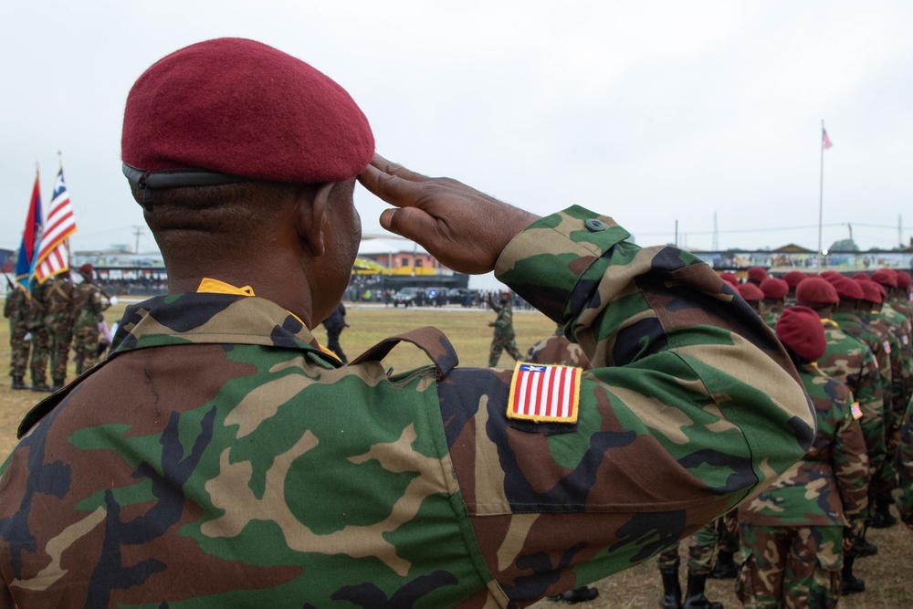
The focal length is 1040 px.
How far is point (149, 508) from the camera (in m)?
1.87
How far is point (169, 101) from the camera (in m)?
1.96
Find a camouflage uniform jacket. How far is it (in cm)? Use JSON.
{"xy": [819, 468], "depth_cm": 455.0}
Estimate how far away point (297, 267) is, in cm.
207.4
